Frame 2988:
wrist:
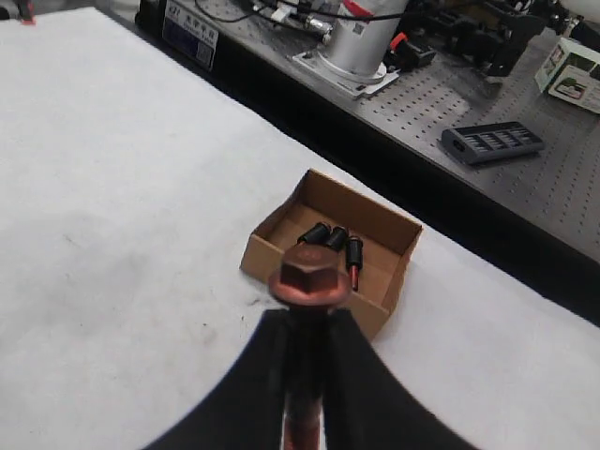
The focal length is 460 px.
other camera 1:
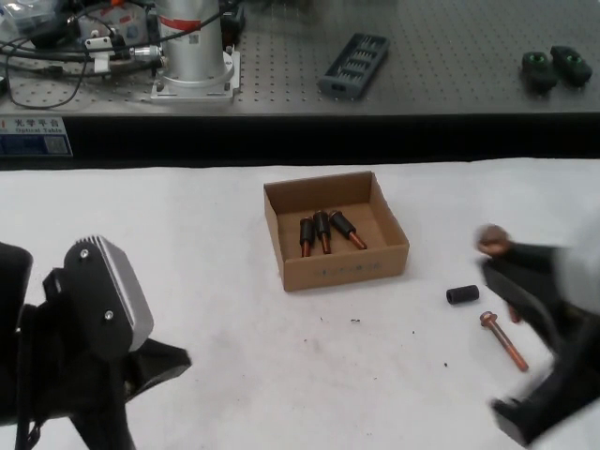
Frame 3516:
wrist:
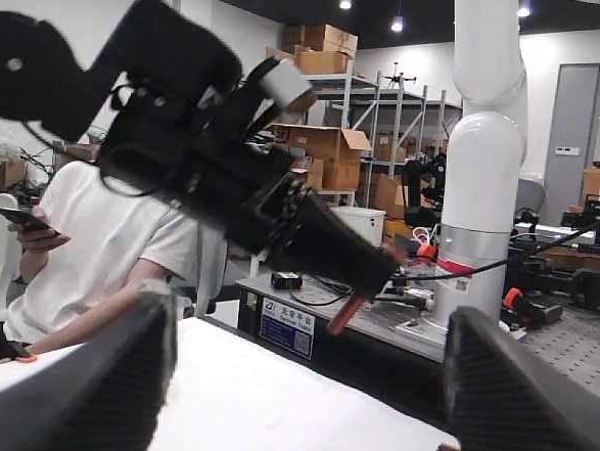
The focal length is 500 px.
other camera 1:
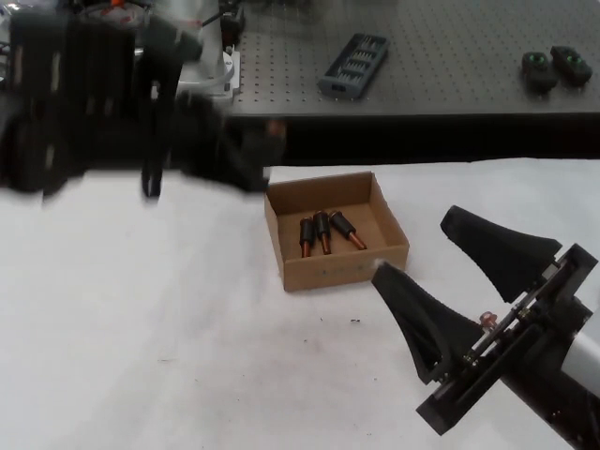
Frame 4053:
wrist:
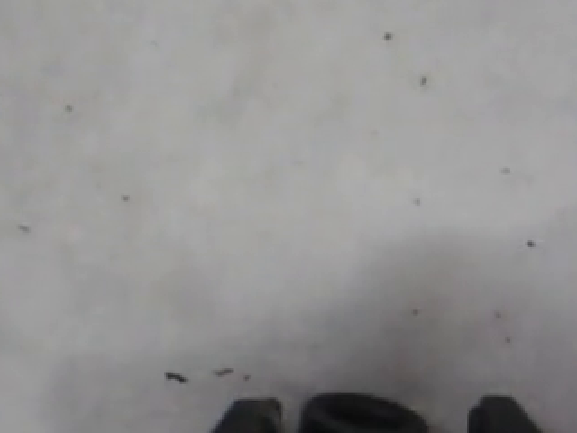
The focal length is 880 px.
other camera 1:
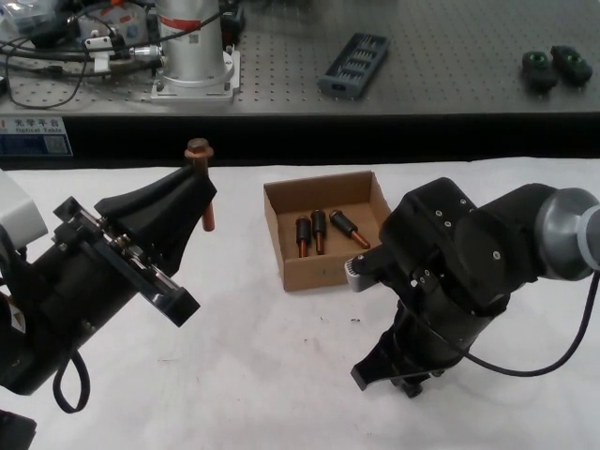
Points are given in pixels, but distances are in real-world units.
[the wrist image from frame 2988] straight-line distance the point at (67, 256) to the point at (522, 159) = 64.4 cm
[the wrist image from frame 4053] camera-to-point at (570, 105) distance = 12.1 cm
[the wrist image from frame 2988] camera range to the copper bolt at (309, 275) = 9.5 cm
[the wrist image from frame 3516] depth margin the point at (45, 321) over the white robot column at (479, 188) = 55.4 cm
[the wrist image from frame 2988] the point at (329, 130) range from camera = 69.6 cm
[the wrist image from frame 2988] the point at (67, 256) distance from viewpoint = 41.7 cm
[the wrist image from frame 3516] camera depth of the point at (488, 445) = 9.8 cm
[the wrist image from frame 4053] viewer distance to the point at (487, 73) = 12.2 cm
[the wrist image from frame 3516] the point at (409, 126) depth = 536.0 cm
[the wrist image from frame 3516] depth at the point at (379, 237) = 378.6 cm
